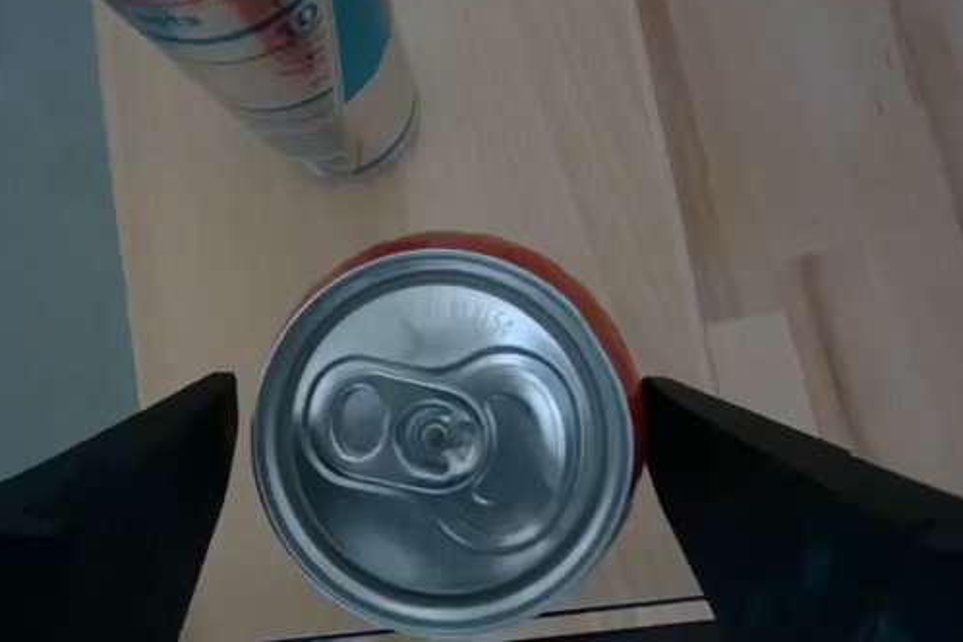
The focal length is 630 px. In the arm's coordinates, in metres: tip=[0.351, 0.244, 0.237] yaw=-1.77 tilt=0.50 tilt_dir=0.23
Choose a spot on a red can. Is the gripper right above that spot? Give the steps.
Red can: pixel (443, 459)
Where the gripper would land: (456, 409)
Offset right in the picture ≈ 0.001 m
Offset up in the picture ≈ -0.006 m
Picture right, in the arm's axes = (cos(yaw), sin(yaw)) = (cos(-1.77), sin(-1.77)) = (-0.198, -0.980)
Picture up, in the arm's axes = (-sin(yaw), cos(yaw)) = (0.980, -0.198)
Move = offset right × picture right + offset up × picture up = 0.001 × (-0.198, -0.980) + (-0.006) × (0.980, -0.198) = (-0.006, 0.000) m
Target = tip + move = (0.351, 0.244) + (-0.006, 0.000) = (0.345, 0.244) m
Distance to move = √((-0.006)² + 0.000²) = 0.006 m
Lined up (within 0.02 m)? 0.006 < 0.02, so yes
